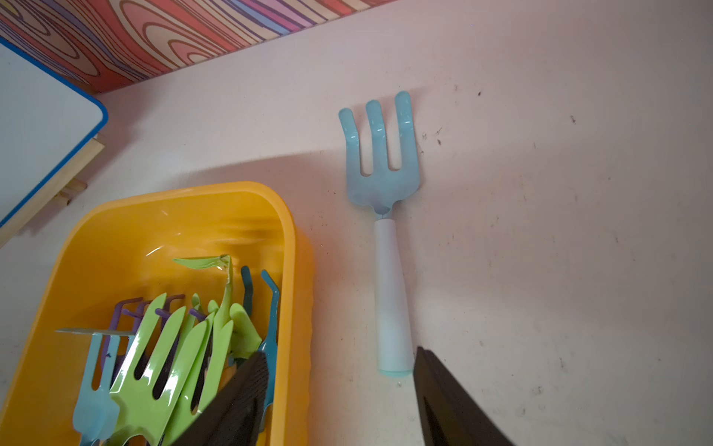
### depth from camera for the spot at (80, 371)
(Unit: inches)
9.4 inches

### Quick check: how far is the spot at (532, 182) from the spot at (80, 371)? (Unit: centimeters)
43.2 centimeters

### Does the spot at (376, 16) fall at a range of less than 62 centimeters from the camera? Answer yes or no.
yes

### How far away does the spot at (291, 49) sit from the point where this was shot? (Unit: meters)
0.322 meters

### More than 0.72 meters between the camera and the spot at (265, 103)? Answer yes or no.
no

